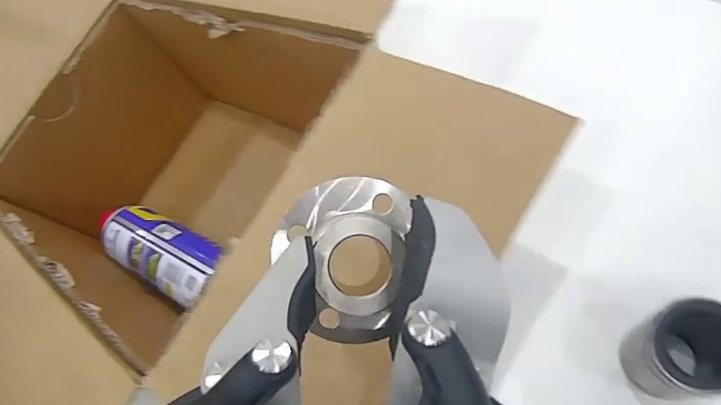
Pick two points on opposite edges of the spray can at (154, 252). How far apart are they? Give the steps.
Physical size ≈ 5.8 cm
Opposite edges: (140, 277), (173, 222)
Size in the image = √((173 − 140)² + (277 − 222)²) = 64 px
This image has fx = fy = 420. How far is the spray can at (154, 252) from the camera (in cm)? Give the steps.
Depth = focal length × physical size ÷ size in the image = 420 × 5.8 ÷ 64 = 38.1 cm
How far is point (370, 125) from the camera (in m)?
0.222
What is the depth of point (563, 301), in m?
0.302
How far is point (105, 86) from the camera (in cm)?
42.2
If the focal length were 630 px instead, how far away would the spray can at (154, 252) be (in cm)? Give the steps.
Depth = focal length × physical size ÷ size in the image = 630 × 5.8 ÷ 64 = 57.1 cm
